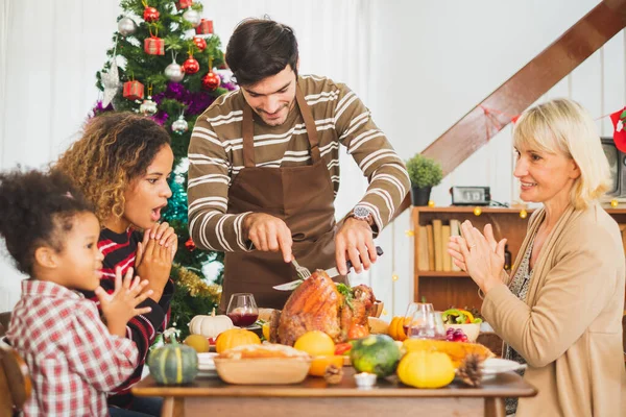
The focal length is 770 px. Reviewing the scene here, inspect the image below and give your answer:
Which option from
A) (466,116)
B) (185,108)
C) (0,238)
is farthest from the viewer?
(466,116)

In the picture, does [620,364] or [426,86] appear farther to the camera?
[426,86]

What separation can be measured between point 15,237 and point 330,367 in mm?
786

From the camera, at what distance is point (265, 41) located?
7.47 ft

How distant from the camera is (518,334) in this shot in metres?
1.85

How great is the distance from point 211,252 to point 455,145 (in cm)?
184

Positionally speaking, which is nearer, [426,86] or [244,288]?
[244,288]

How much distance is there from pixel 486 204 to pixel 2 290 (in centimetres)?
336

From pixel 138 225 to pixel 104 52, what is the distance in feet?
12.3

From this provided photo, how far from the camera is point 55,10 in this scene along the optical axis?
18.4 ft

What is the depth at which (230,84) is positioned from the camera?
14.4 ft

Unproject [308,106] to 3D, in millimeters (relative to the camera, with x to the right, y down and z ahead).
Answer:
(-16, -345, 2611)

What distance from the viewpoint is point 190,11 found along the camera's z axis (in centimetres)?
411

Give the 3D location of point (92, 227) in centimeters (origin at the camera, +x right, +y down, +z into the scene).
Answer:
(-50, 4, 174)

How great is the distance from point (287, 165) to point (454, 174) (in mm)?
3349

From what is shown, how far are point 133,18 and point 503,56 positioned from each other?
2.93 m

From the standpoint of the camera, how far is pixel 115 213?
6.79 feet

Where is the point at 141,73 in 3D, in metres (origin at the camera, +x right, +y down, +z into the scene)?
(-0.92, -0.72, 4.12)

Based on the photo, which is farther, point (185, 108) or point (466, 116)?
point (466, 116)

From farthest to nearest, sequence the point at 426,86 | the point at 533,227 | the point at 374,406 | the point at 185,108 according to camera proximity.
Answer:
the point at 426,86
the point at 185,108
the point at 533,227
the point at 374,406

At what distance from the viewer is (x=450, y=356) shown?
1.56 meters

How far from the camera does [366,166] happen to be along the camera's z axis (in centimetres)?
261

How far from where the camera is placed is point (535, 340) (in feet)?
6.01
